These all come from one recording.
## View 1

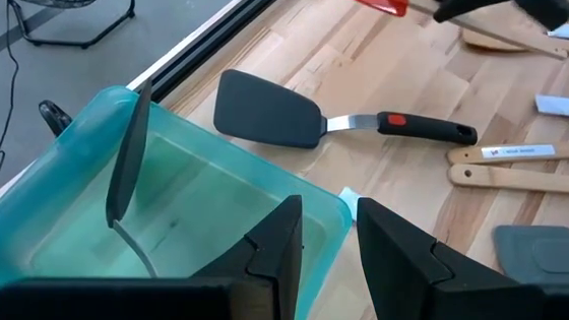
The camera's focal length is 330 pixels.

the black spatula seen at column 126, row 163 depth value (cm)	25
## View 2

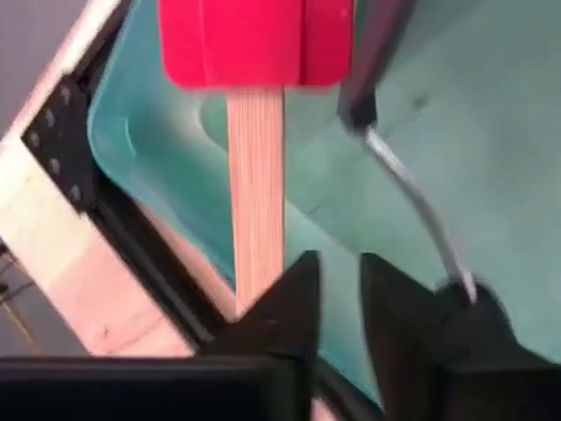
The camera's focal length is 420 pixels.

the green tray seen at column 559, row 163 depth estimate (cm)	17
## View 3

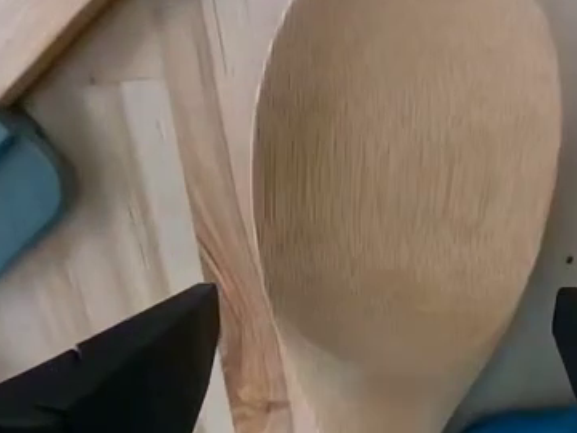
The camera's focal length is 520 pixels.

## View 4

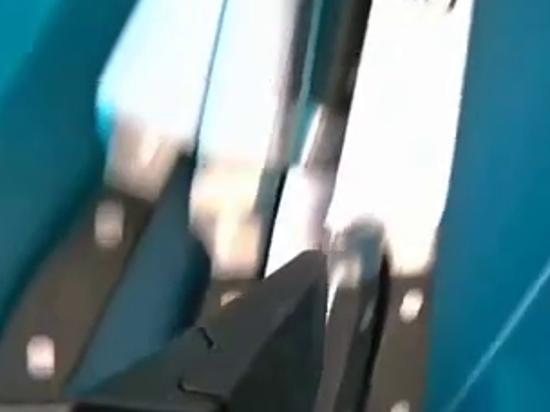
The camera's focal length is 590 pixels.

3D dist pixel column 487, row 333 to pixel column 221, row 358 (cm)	15
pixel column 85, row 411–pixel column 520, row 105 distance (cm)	17
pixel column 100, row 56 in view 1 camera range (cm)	145
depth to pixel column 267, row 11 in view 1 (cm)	44
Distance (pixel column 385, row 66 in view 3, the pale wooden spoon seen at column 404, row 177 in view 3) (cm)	2
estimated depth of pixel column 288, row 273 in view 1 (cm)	7
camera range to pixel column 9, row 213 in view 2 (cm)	32
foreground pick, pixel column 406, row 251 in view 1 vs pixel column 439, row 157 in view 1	pixel column 406, row 251 in view 1
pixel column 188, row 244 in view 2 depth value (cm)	26
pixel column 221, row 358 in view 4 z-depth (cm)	7
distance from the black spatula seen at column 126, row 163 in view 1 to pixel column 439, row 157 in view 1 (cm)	31
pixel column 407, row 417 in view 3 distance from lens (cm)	12
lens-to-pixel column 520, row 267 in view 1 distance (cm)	31
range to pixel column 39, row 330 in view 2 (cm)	185
